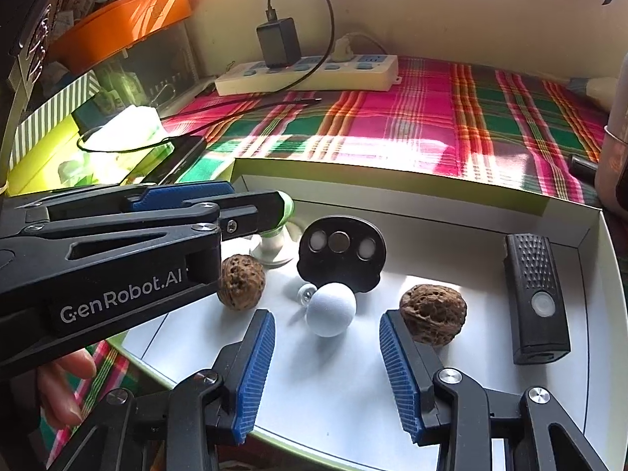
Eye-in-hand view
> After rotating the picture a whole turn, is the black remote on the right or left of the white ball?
Right
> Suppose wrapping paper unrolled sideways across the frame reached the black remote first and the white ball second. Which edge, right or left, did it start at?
Right
